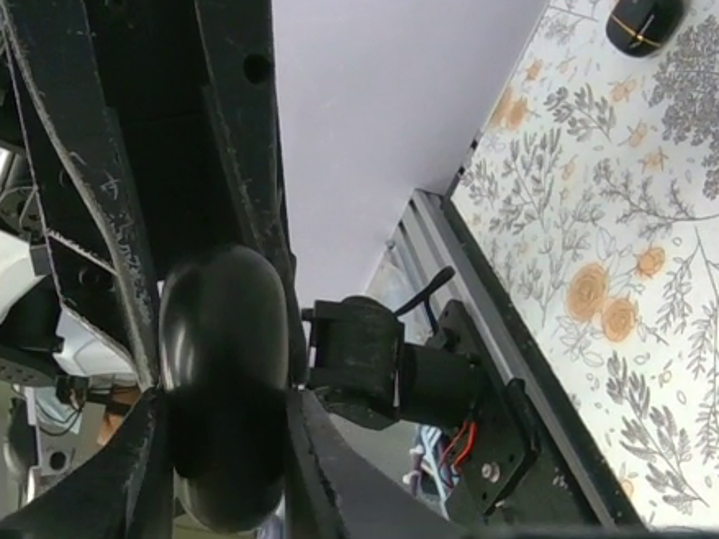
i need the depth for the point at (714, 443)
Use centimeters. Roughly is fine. Approximately 38 centimeters.
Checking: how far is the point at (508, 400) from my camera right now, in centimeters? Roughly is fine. Maybe 54 centimeters.
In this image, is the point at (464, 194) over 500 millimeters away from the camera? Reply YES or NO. YES
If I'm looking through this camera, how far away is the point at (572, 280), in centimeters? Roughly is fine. It's about 52 centimeters away.
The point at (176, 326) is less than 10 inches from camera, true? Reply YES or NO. YES
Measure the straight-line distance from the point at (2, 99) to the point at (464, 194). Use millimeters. Looks like 517 millimeters.
